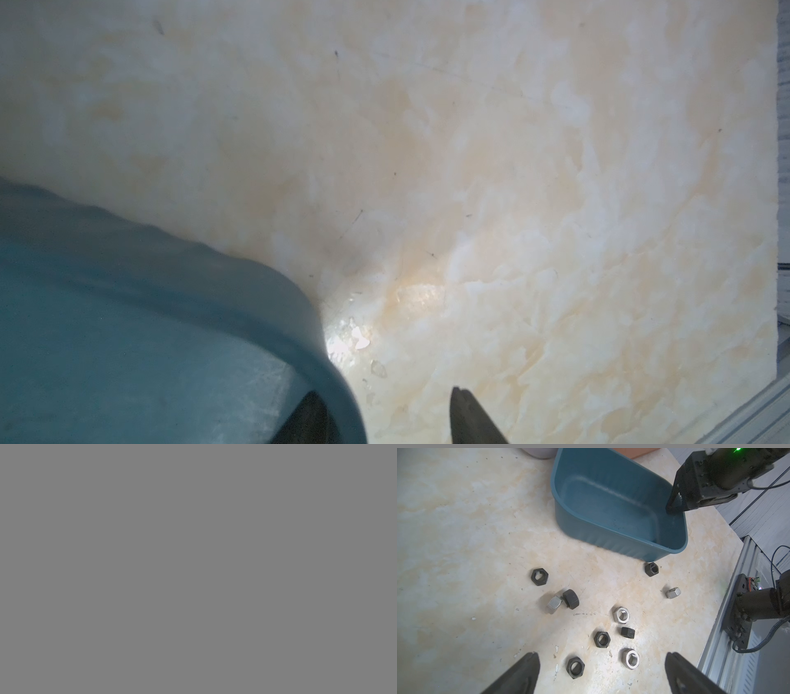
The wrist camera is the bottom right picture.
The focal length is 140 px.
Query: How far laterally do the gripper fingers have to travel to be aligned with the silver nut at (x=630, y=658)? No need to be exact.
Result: 2 inches right or so.
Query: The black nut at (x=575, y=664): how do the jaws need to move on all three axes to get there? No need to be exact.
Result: Approximately 1 inch left, 4 inches down and 2 inches forward.
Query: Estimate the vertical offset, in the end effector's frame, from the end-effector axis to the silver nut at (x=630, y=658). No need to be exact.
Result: About 4 inches down.
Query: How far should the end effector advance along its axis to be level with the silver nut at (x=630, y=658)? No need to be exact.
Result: That'd be 3 inches.
